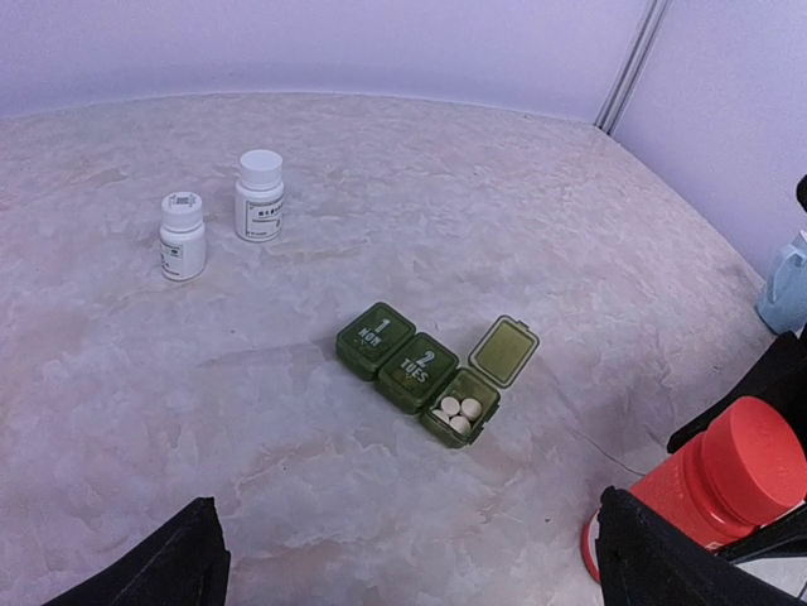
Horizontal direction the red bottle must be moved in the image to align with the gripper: left.
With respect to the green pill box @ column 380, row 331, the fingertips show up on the right side of the frame.
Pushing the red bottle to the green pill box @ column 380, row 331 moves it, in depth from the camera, farther
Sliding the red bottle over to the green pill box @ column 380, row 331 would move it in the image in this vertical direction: up.
